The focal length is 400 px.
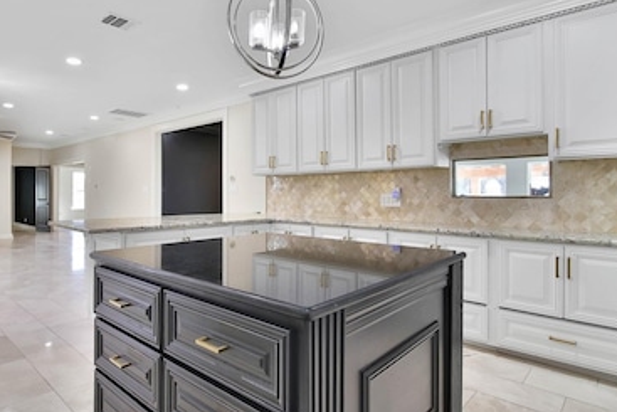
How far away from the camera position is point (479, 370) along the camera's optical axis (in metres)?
2.93

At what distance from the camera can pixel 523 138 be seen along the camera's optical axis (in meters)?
3.41

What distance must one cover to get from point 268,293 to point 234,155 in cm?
471

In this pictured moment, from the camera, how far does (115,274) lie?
165cm

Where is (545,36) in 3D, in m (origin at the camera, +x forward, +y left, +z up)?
(3.02, -1.60, 1.19)

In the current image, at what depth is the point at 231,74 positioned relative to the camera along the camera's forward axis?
15.0 ft

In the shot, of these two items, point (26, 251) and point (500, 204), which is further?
point (26, 251)

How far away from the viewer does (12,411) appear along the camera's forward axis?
2.01m

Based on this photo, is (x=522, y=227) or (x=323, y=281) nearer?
(x=323, y=281)

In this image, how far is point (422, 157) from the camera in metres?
3.57

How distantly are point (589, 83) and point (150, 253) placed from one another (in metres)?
2.94

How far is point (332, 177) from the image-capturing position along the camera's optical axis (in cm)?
464

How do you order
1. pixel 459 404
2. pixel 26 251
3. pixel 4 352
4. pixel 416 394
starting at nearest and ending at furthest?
pixel 416 394 → pixel 459 404 → pixel 4 352 → pixel 26 251

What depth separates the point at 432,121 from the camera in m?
3.52

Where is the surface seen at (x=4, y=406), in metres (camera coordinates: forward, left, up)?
(2.05, 1.69, -1.10)

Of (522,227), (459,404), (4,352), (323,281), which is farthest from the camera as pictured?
(522,227)

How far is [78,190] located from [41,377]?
433 inches

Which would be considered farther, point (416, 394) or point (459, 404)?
point (459, 404)

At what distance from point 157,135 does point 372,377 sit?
22.2 ft

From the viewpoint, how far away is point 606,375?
287cm

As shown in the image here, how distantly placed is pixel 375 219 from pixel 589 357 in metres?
1.97

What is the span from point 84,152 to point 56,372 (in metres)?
8.03

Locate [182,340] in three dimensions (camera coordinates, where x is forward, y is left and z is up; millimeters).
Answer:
(1367, 448, -461)
